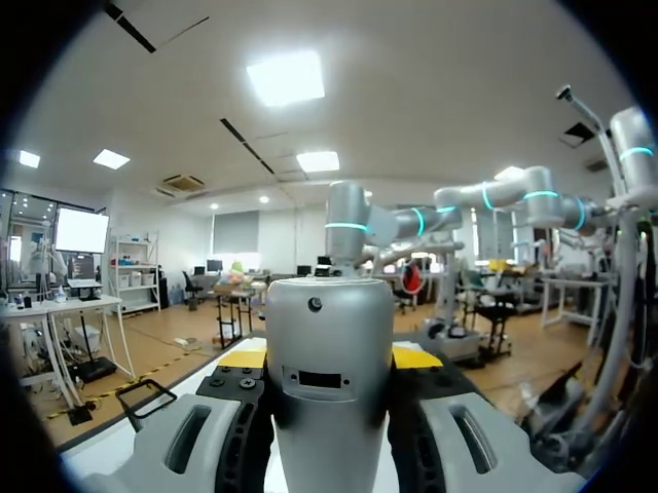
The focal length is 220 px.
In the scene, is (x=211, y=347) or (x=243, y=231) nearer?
(x=211, y=347)

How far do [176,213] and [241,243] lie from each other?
198.8 centimetres

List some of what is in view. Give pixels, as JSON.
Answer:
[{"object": "probe", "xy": [329, 371]}]

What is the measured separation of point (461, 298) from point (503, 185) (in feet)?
9.547

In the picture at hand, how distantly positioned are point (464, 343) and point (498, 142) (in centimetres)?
269.3

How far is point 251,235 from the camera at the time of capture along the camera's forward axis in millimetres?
5210

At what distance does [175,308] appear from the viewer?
150.70 inches

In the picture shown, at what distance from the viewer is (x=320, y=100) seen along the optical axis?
1790mm

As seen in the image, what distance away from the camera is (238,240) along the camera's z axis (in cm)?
521.0

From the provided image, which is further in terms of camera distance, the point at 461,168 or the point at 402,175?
the point at 402,175

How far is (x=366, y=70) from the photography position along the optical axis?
1359mm

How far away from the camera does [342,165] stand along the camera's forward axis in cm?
343.1

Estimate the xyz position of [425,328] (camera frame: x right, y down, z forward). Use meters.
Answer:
(1.048, 0.855, 2.257)

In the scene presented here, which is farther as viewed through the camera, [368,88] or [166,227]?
[166,227]

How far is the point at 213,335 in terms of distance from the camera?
2650 mm

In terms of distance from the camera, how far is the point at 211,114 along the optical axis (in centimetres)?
171.0

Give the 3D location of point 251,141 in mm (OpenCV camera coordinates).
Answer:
(-1083, -1480, 2432)

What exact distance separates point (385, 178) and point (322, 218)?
1880 millimetres
